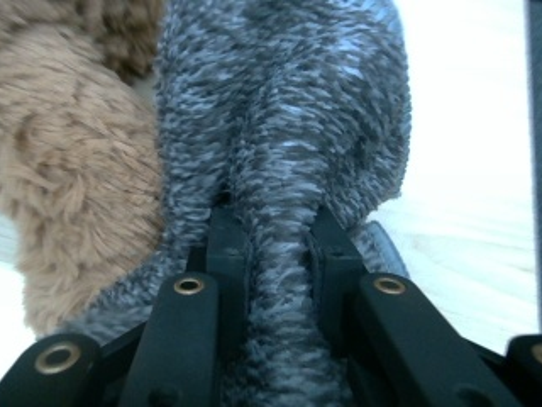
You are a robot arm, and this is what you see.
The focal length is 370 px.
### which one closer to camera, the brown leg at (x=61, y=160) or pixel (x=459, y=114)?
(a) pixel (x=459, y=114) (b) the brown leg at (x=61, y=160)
(b) the brown leg at (x=61, y=160)

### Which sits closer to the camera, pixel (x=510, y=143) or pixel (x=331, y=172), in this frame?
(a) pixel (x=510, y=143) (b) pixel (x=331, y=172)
(b) pixel (x=331, y=172)

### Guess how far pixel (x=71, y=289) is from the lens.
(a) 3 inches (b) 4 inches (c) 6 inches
(b) 4 inches

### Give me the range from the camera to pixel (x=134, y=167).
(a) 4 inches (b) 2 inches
(a) 4 inches

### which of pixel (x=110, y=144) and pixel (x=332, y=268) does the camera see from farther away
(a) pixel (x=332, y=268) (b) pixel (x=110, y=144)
(b) pixel (x=110, y=144)

